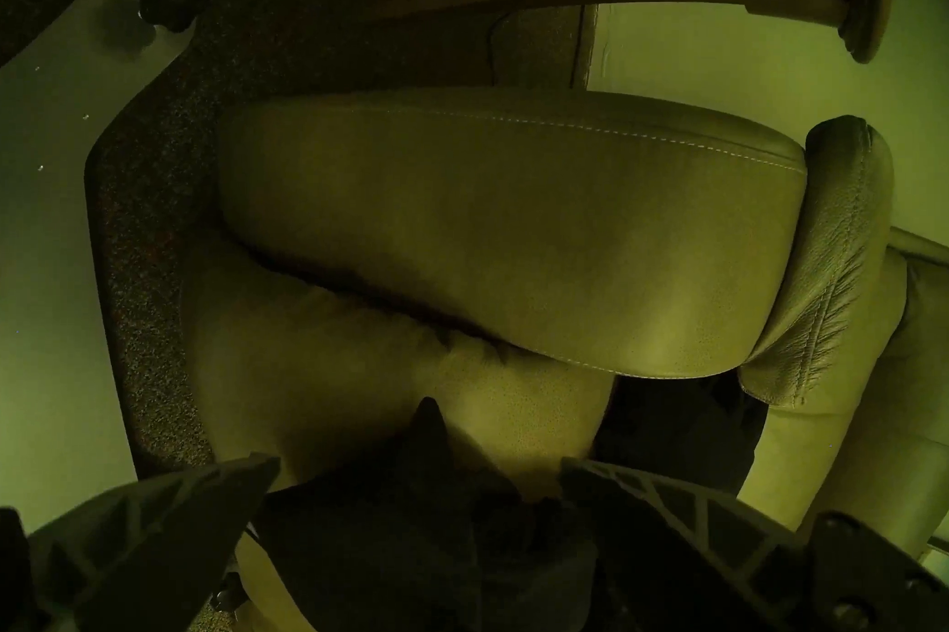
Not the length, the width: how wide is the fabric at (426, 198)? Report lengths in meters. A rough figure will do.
About 0.13 m

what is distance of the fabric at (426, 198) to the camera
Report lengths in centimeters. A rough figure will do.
About 26 cm

